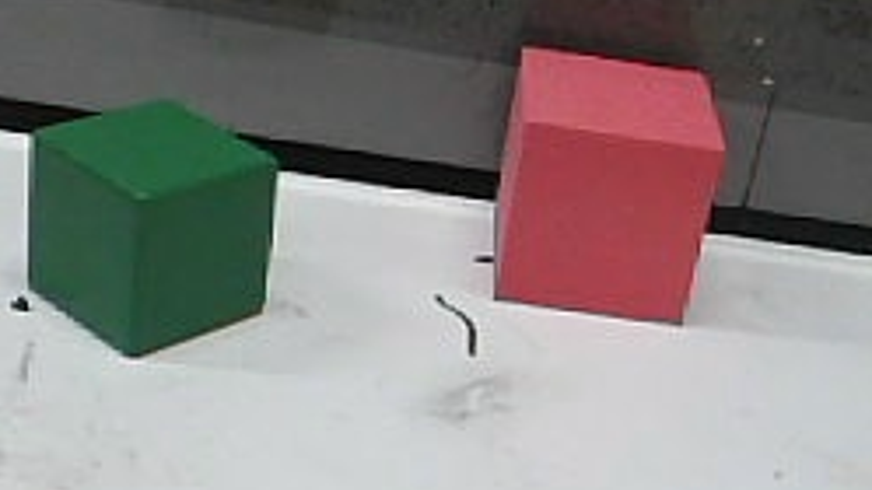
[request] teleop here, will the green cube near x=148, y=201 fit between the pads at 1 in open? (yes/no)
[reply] No
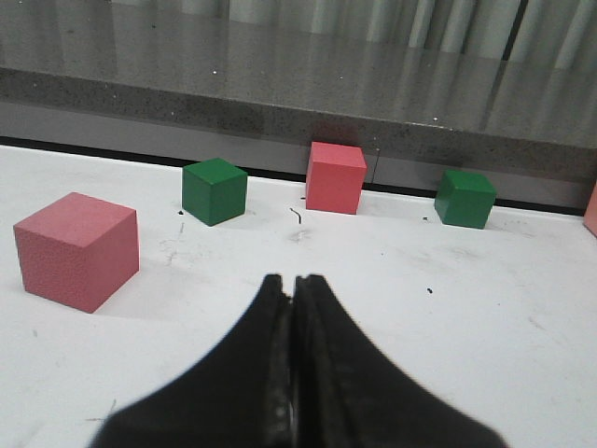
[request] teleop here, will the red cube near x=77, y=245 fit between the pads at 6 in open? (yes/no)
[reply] Yes
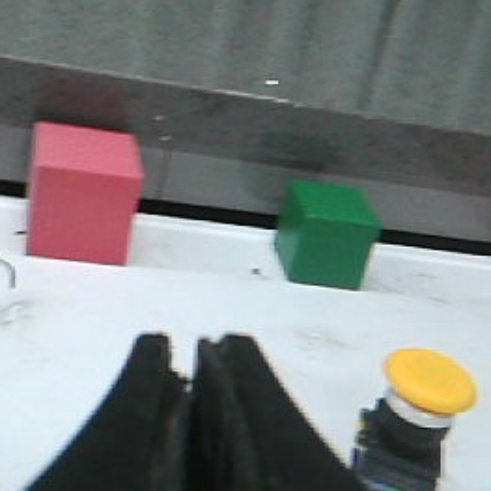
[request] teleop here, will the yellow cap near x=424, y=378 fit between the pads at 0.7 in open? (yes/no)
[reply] No
